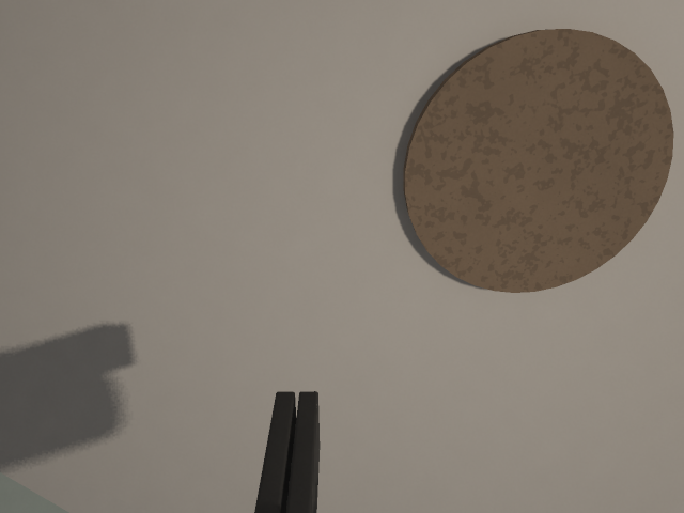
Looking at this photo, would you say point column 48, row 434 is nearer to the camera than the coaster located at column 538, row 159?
No
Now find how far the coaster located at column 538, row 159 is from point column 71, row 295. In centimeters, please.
17.0 cm
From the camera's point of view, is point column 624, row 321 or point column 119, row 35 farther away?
Point column 624, row 321
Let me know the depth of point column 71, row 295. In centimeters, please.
18.1 cm
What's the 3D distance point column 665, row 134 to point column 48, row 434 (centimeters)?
25.8 cm
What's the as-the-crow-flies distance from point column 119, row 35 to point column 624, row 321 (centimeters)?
20.3 cm
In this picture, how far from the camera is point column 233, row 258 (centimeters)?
17.7 cm
